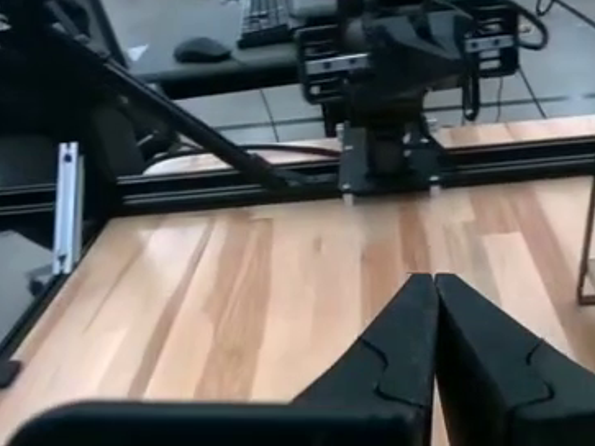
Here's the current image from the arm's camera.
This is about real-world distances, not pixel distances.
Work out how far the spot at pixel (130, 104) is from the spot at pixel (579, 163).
53.8 centimeters
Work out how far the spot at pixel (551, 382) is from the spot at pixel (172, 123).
62.1 centimeters
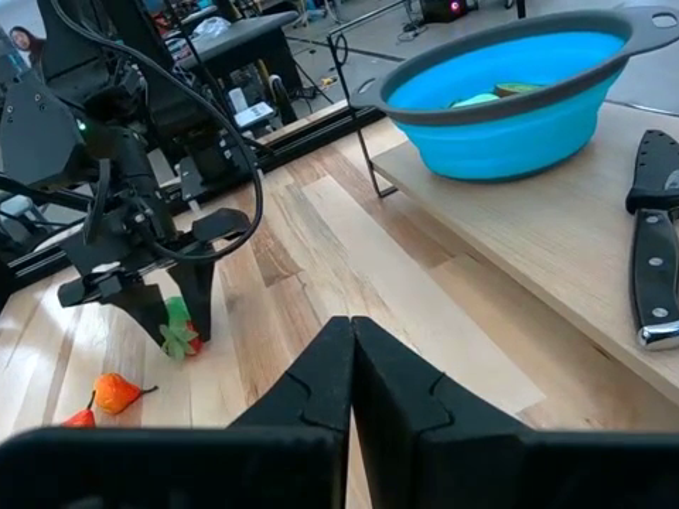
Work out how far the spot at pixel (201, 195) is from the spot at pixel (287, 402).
64.5 centimeters
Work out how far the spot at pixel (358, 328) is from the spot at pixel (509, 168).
30.0 centimeters
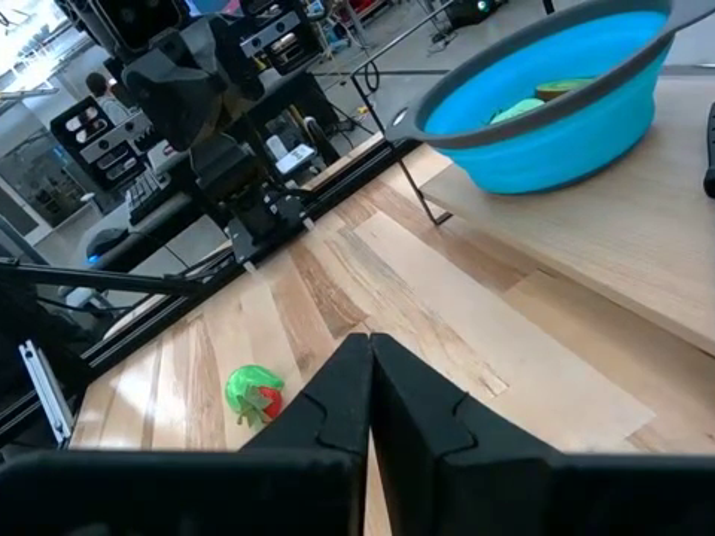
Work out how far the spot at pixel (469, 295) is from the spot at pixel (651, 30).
23.1 centimeters
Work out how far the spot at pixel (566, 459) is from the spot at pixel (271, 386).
42.5 centimeters
